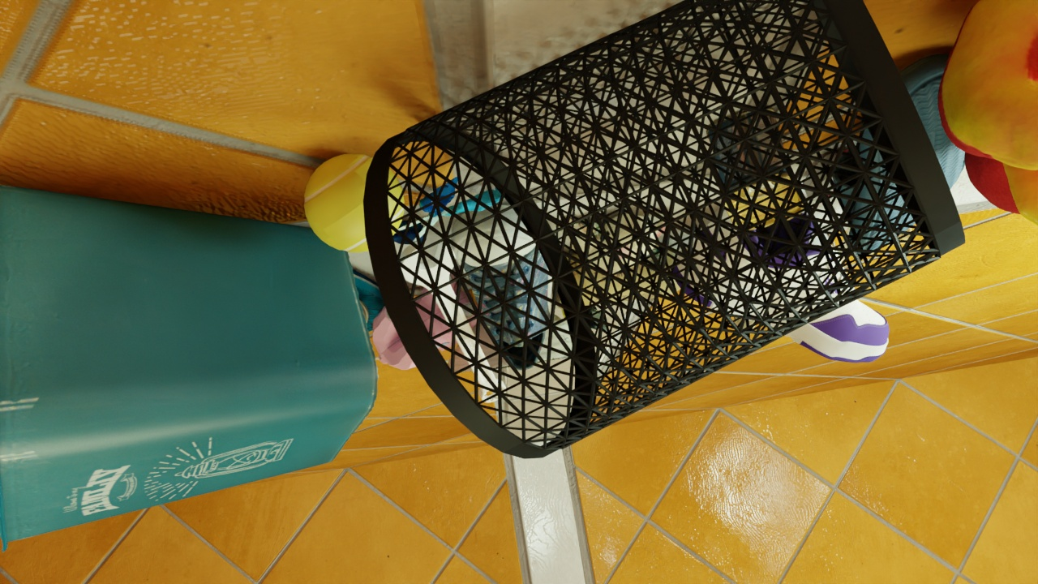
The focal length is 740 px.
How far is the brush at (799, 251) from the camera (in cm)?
80.9
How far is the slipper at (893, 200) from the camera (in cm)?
57.4
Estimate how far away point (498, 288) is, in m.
0.66
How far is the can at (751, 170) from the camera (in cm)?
56.0
